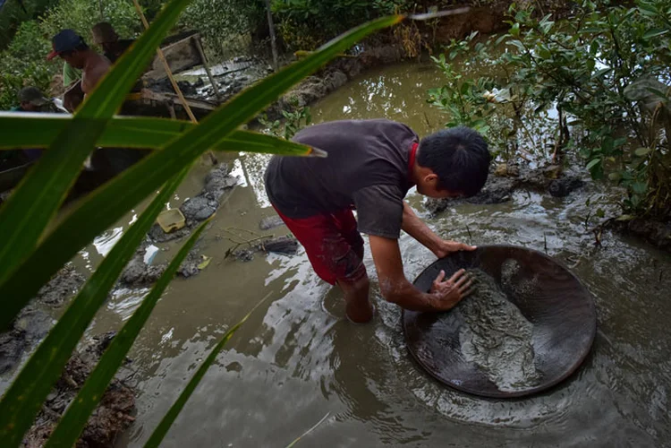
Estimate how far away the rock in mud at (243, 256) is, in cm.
357.8
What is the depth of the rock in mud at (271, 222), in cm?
393.0
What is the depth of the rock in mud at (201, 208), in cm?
434.4
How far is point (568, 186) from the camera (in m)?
3.240
